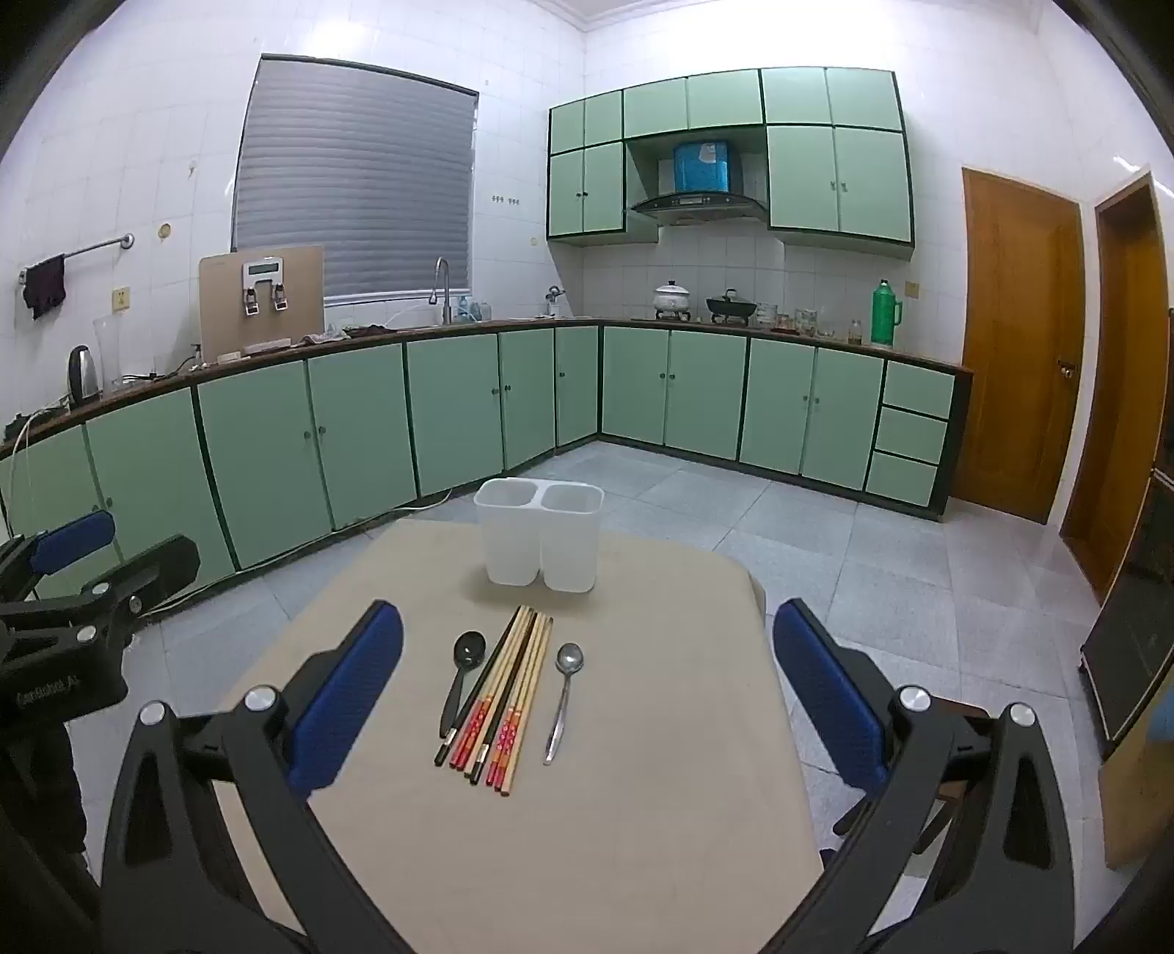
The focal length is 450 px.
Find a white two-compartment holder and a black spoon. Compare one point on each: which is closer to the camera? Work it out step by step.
White two-compartment holder: at (540, 545), depth ≈ 54.7 cm
Black spoon: at (464, 663), depth ≈ 43.0 cm
Depths: 43.0 < 54.7
Answer: black spoon
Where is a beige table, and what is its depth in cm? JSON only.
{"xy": [624, 808], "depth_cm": 28.4}
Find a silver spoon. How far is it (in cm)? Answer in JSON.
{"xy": [563, 698], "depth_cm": 39.4}
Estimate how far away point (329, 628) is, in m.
0.46
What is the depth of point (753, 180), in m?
2.24
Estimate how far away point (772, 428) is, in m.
2.25
